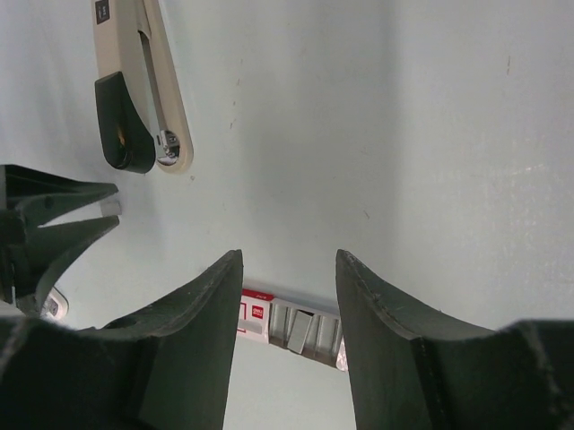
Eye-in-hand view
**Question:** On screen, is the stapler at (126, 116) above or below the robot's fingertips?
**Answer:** above

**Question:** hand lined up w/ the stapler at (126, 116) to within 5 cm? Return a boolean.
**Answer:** false

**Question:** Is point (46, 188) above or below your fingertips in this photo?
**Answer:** above

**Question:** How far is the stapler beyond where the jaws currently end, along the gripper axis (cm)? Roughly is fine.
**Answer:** 12

